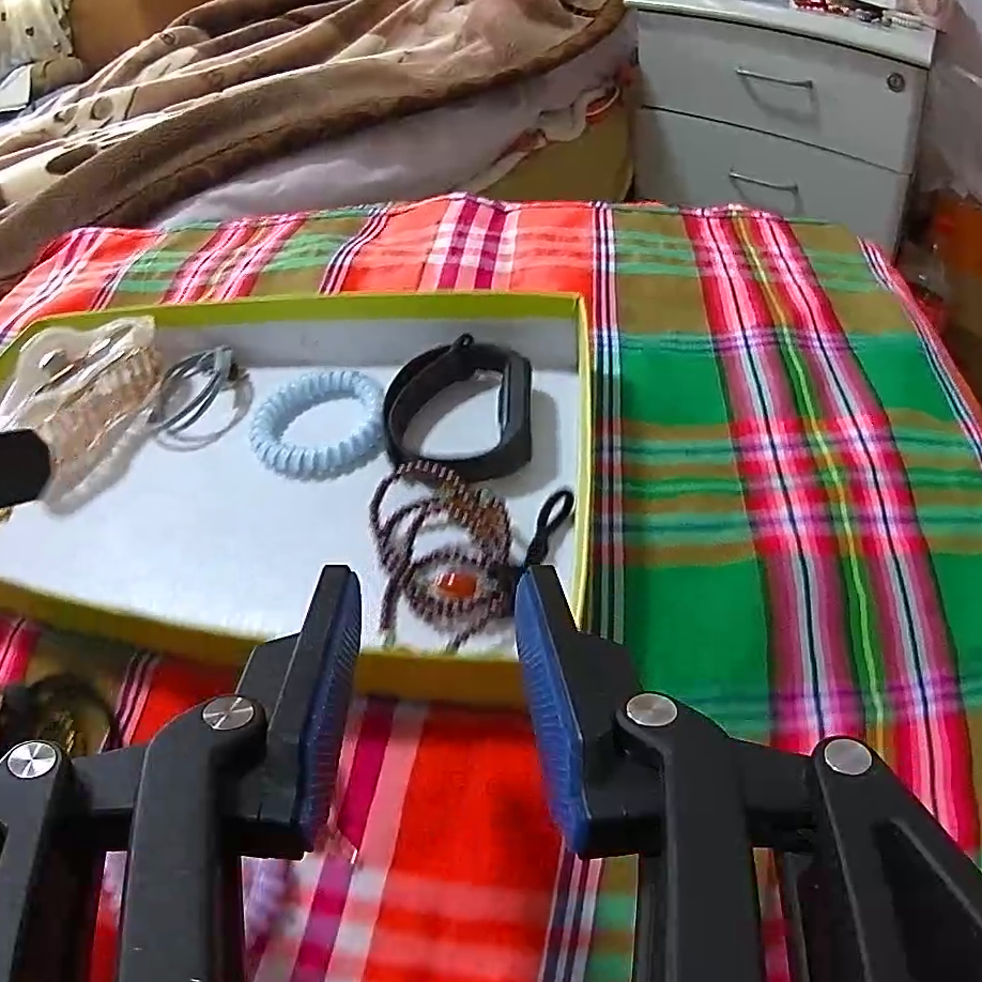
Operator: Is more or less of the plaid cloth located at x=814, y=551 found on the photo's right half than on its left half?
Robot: More.
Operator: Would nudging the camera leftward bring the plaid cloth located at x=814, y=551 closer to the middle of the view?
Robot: No.
